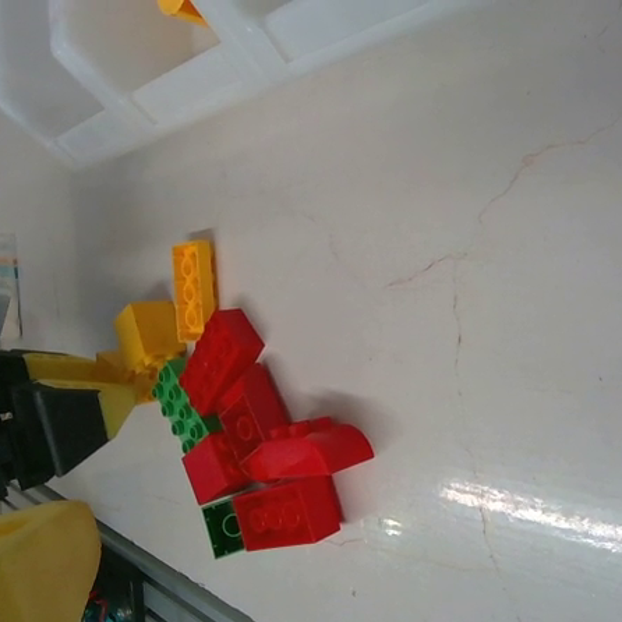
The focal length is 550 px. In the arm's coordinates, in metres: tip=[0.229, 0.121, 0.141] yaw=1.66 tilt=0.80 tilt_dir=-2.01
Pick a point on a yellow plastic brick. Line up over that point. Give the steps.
Yellow plastic brick: pixel (194, 257)
Spot straight below the gripper: (615, 404)
Offset right in the picture ~ -0.252 m
Offset up in the picture ~ 0.057 m
Picture right, in the arm's axes = (cos(yaw), sin(yaw)) = (cos(1.66), sin(1.66)) = (-0.089, 0.996)
Picture up, in the arm's axes = (-sin(yaw), cos(yaw)) = (-0.996, -0.089)
Move = offset right * picture right + offset up * picture up = -0.252 * (-0.089, 0.996) + 0.057 * (-0.996, -0.089) = (-0.034, -0.256) m
Target = tip + move = (0.229, 0.121) + (-0.034, -0.256) = (0.195, -0.135) m
Length of the move = sqrt((-0.034)**2 + (-0.256)**2) = 0.258 m
Already lined up (within 0.02 m)? 0.258 >= 0.02, so no
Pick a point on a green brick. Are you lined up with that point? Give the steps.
Green brick: pixel (219, 516)
Spot straight below the gripper: (615, 404)
Offset right in the picture ~ -0.214 m
Offset up in the picture ~ -0.098 m
Picture right, in the arm's axes = (cos(yaw), sin(yaw)) = (cos(1.66), sin(1.66)) = (-0.089, 0.996)
Picture up, in the arm's axes = (-sin(yaw), cos(yaw)) = (-0.996, -0.089)
Move = offset right * picture right + offset up * picture up = -0.214 * (-0.089, 0.996) + (-0.098) * (-0.996, -0.089) = (0.117, -0.204) m
Target = tip + move = (0.229, 0.121) + (0.117, -0.204) = (0.346, -0.083) m
Length of the move = sqrt(0.117**2 + (-0.204)**2) = 0.235 m
Lined up (within 0.02 m)? 0.235 >= 0.02, so no
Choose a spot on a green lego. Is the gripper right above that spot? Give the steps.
Green lego: pixel (191, 428)
Spot straight below the gripper: (615, 404)
Offset right in the picture ~ -0.245 m
Offset up in the picture ~ -0.050 m
Picture right, in the arm's axes = (cos(yaw), sin(yaw)) = (cos(1.66), sin(1.66)) = (-0.089, 0.996)
Picture up, in the arm's axes = (-sin(yaw), cos(yaw)) = (-0.996, -0.089)
Move = offset right * picture right + offset up * picture up = -0.245 * (-0.089, 0.996) + (-0.050) * (-0.996, -0.089) = (0.072, -0.240) m
Target = tip + move = (0.229, 0.121) + (0.072, -0.240) = (0.301, -0.119) m
Length of the move = sqrt(0.072**2 + (-0.240)**2) = 0.251 m
Lined up (within 0.02 m)? 0.251 >= 0.02, so no
